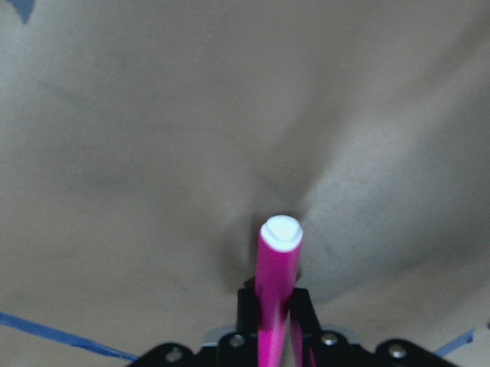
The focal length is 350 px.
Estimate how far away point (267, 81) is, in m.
0.102
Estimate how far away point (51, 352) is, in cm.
17.7
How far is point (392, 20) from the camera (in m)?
0.094
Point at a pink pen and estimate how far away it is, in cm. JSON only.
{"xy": [281, 233], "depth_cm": 12.5}
